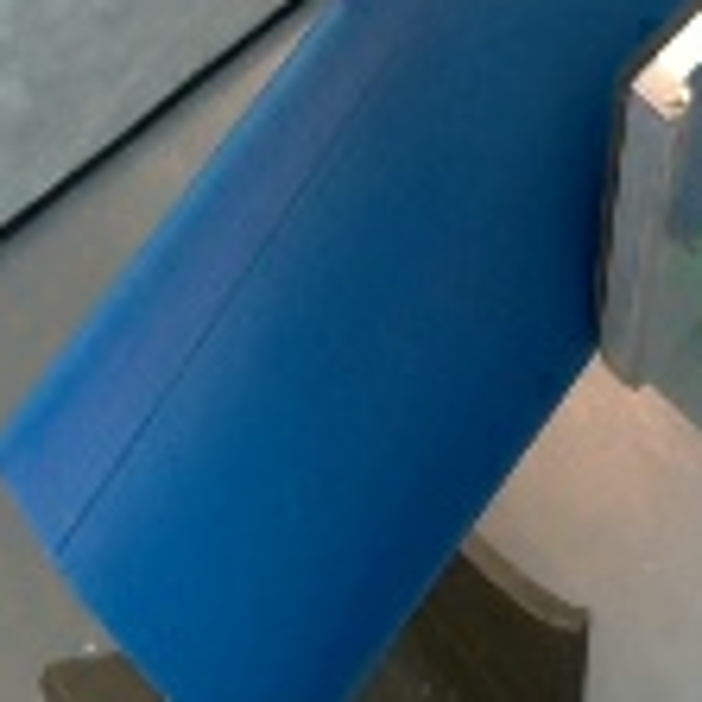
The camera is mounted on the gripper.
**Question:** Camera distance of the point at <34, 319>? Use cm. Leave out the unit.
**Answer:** 41.6

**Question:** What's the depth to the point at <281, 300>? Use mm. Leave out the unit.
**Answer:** 119

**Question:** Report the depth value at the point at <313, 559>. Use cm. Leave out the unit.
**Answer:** 12.1

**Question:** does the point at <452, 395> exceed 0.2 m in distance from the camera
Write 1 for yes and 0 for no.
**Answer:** 0

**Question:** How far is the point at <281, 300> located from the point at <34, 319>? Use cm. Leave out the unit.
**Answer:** 31.9

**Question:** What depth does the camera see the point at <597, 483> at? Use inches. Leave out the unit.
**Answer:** 13.4

